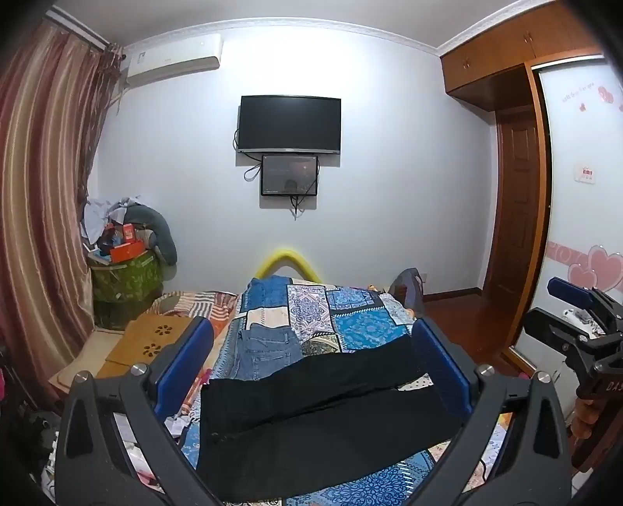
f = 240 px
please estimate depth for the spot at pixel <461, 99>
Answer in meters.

The camera is 1.68 meters from the spot at pixel <461, 99>.

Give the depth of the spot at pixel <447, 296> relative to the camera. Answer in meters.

It's roughly 2.19 meters from the lens.

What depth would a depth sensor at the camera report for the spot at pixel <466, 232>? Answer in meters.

That's 2.05 meters.

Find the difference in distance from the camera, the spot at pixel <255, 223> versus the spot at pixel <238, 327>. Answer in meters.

0.88 meters farther.

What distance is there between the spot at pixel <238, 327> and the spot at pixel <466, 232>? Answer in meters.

About 2.23 meters.

